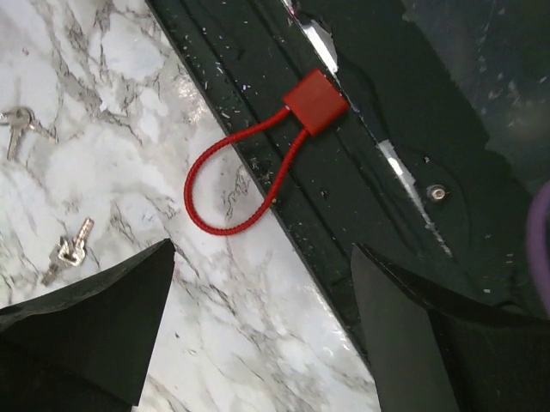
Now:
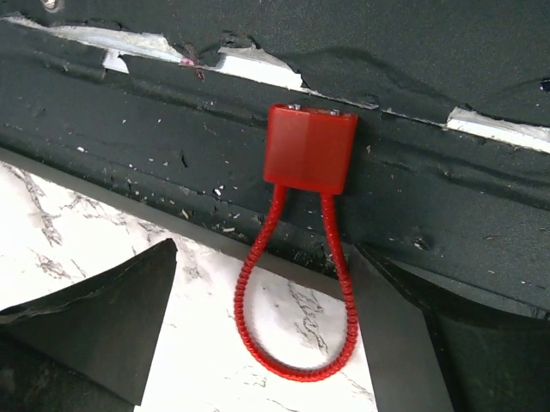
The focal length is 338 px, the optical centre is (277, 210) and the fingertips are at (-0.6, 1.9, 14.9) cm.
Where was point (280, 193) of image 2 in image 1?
[280, 114]
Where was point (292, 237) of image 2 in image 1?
[258, 147]
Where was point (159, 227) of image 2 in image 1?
[188, 77]
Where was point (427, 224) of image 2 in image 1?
[334, 186]
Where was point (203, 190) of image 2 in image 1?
[236, 79]
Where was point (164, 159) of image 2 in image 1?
[229, 44]
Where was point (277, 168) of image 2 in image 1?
[294, 98]
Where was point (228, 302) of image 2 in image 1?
[193, 152]
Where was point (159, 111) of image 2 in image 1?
[250, 18]
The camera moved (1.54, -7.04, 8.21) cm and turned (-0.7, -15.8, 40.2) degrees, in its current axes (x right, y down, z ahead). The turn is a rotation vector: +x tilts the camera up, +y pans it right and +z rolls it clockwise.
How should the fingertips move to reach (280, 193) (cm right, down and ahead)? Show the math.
Same point in image 1: (280, 114)
Lens distortion: small
Corrected for the turn = (280, 114) rotated by (0.7, 15.8, -40.2) degrees = (302, 98)
Disparity in y = 98 − 193 = -95 px
Pixels from centre = 98 − 210 = -112 px
Depth = (focal length × move down − pixels from centre × move ahead) / disparity = (338 × (-7.04) − (-112) × 8.21) / (-95) = (-2379.52 − (-919.52)) / (-95) = -1460 / (-95) = 15.4 cm
Right of the camera = (x − centre x) × depth / focal length = (280 − 277) × 15.4 / 338 = 0.1 cm
Down from the camera = (y − centre y) × depth / focal length = (193 − 210) × 15.4 / 338 = -0.8 cm
Offset = (right, down, depth) − fingertips = (0.1, -0.8, 15.4) − (-0.6, 1.9, 14.9) = (0.7, -2.7, 0.5) cm
Between the fingers? no
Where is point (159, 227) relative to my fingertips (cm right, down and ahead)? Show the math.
Same point in image 1: (188, 77)
Lens distortion: small
Corrected for the turn = (188, 77) rotated by (0.7, 15.8, -40.2) degrees = (214, 135)
Disparity in y = 135 − 227 = -92 px
Pixels from centre = 135 − 210 = -75 px
Depth = (focal length × move down − pixels from centre × move ahead) / disparity = (338 × (-7.04) − (-75) × 8.21) / (-92) = (-2379.52 − (-615.75)) / (-92) = -1763.77 / (-92) = 19.2 cm
Right of the camera = (x − centre x) × depth / focal length = (159 − 277) × 19.2 / 338 = -6.7 cm
Down from the camera = (y − centre y) × depth / focal length = (227 − 210) × 19.2 / 338 = 1.0 cm
Offset = (right, down, depth) − fingertips = (-6.7, 1.0, 19.2) − (-0.6, 1.9, 14.9) = (-6.1, -0.9, 4.3) cm
Between the fingers? no
